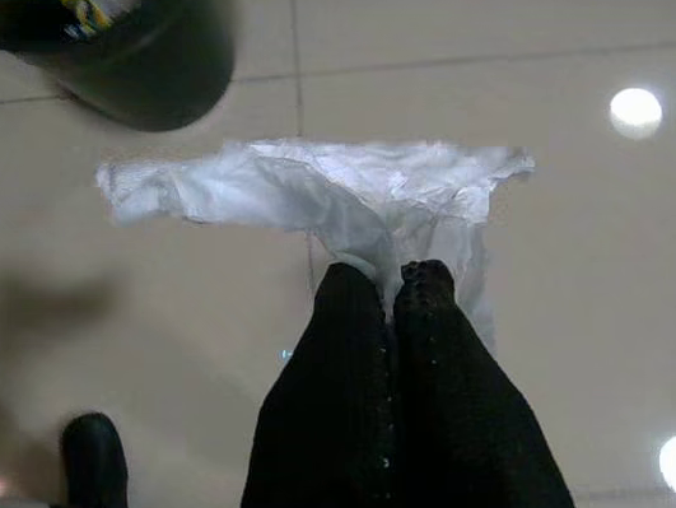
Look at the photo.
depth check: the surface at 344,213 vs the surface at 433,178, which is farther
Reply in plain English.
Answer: In this photo, of the surface at 344,213 and the surface at 433,178, the more distant one is the surface at 433,178.
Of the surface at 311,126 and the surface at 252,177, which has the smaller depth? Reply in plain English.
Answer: Between the surface at 311,126 and the surface at 252,177, the lens is nearest to the surface at 252,177.
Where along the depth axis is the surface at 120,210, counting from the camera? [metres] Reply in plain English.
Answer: The camera's distance to the surface at 120,210 comes out to 0.110 m.
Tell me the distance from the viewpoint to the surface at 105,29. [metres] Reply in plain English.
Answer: The surface at 105,29 is at a depth of 0.445 m.
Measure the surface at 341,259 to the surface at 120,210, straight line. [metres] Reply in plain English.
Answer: The direct distance between the surface at 341,259 and the surface at 120,210 works out to 0.050 m.
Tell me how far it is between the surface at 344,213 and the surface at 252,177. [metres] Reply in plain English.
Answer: The 3D distance between the surface at 344,213 and the surface at 252,177 comes to 0.023 m.
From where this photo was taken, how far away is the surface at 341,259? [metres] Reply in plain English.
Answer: In this image, the depth of the surface at 341,259 is roughly 0.097 m.
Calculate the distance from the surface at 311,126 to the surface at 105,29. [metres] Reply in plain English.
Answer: Straight-line distance, the surface at 311,126 to the surface at 105,29: 0.294 m.
